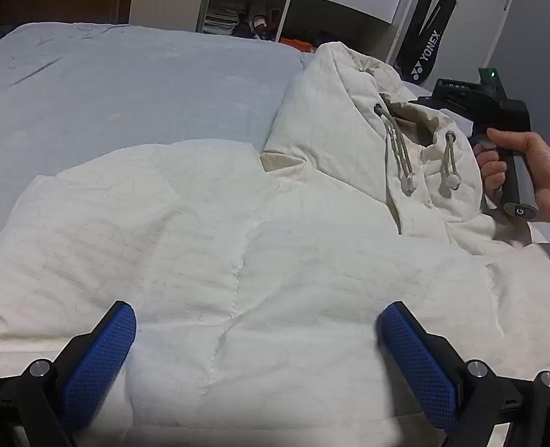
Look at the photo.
**Question:** Tell me how far into the scene the bed near (115, 76) sits, measured from the camera. I need it in mm.
**Answer:** Its depth is about 372 mm.

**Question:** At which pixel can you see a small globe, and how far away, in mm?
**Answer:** I'd need a view that shows the small globe, and this one doesn't.

